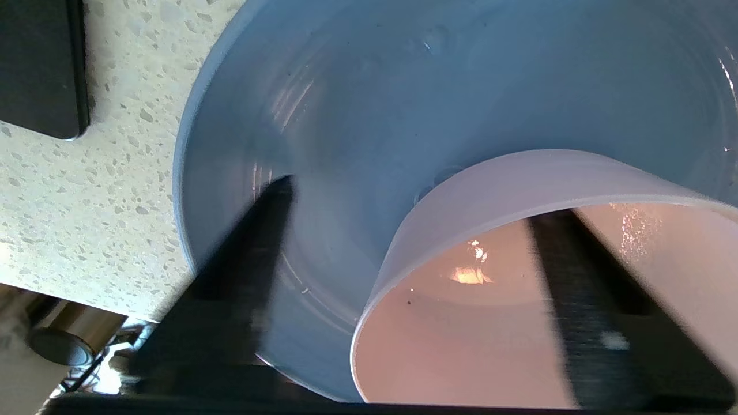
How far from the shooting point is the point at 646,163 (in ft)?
0.418

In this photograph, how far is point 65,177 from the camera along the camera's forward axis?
0.151 metres

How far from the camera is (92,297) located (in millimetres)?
186

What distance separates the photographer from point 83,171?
149 mm

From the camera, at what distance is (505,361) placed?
15.8cm

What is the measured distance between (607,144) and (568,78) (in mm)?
28

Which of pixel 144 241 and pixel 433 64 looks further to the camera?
pixel 144 241

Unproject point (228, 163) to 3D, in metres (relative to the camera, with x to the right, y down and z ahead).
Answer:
(-0.051, -0.018, 0.134)

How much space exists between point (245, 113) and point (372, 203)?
2.14 inches

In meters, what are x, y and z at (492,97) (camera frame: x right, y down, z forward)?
(0.039, -0.037, 0.119)

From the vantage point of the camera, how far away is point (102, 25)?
116 millimetres

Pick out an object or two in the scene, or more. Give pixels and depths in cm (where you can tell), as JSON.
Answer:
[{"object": "pale pink bowl", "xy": [518, 189]}, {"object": "grey-blue plate", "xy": [369, 86], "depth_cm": 11.8}]

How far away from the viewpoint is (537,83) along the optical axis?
0.381 feet

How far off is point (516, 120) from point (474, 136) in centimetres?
1.4

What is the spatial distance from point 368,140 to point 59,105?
105 mm

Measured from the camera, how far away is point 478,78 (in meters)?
0.116

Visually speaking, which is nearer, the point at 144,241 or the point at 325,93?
the point at 325,93
